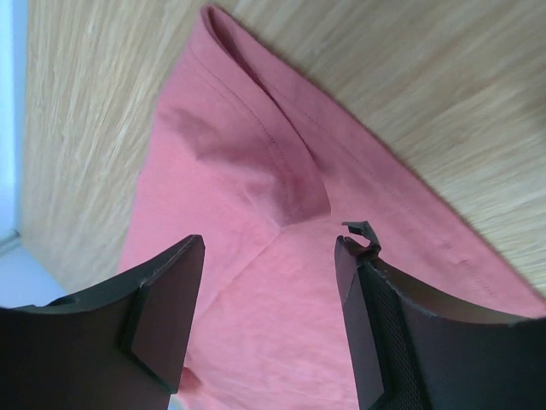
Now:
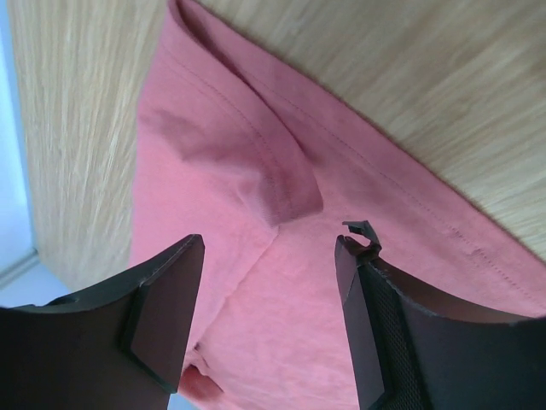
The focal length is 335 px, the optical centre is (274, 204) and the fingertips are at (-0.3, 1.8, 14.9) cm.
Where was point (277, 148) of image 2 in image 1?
[290, 154]
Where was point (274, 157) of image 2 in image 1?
[286, 163]
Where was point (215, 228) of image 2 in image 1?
[216, 225]
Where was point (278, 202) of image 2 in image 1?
[290, 205]
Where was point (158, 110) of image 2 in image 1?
[177, 109]
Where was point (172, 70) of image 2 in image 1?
[198, 74]
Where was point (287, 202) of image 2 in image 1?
[298, 206]
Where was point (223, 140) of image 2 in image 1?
[237, 142]
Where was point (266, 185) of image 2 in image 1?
[279, 188]
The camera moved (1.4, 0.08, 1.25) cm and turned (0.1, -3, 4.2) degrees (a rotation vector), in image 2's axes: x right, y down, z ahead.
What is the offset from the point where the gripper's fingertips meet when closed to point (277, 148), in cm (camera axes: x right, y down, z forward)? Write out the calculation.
Same point in image 1: (290, 154)
Lens distortion: small
Without the rotation = (290, 154) rotated by (-0.1, 3, -4.2) degrees = (304, 153)
Parallax in x = 304 − 277 = 27 px
Pixels from centre = 304 − 274 = 30 px
Depth = (focal length × move right − pixels from centre × move ahead) / parallax = (335 × 1.4 − 30 × 1.25) / 27 = (469 − 37.5) / 27 = 431.5 / 27 = 16.0 cm
Right of the camera = (x − centre x) × depth / focal length = (277 − 274) × 16.0 / 335 = 0.1 cm
Down from the camera = (y − centre y) × depth / focal length = (148 − 204) × 16.0 / 335 = -2.7 cm
From the fingertips = (right, down, depth) − fingertips = (0.1, -2.7, 16.0) − (-0.3, 1.8, 14.9) = (0.4, -4.5, 1.1) cm
Is that point where the fingertips would close? no
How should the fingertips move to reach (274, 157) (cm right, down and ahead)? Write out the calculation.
Same point in image 1: (286, 163)
Lens distortion: small
Without the rotation = (286, 163) rotated by (-0.1, 3, -4.2) degrees = (301, 162)
Parallax in x = 301 − 274 = 27 px
Pixels from centre = 301 − 274 = 27 px
Depth = (focal length × move right − pixels from centre × move ahead) / parallax = (335 × 1.4 − 27 × 1.25) / 27 = (469 − 33.75) / 27 = 435.25 / 27 = 16.1 cm
Right of the camera = (x − centre x) × depth / focal length = (274 − 274) × 16.1 / 335 = 0.0 cm
Down from the camera = (y − centre y) × depth / focal length = (157 − 204) × 16.1 / 335 = -2.3 cm
From the fingertips = (right, down, depth) − fingertips = (0.0, -2.3, 16.1) − (-0.3, 1.8, 14.9) = (0.3, -4.1, 1.2) cm
Is that point where the fingertips would close? no
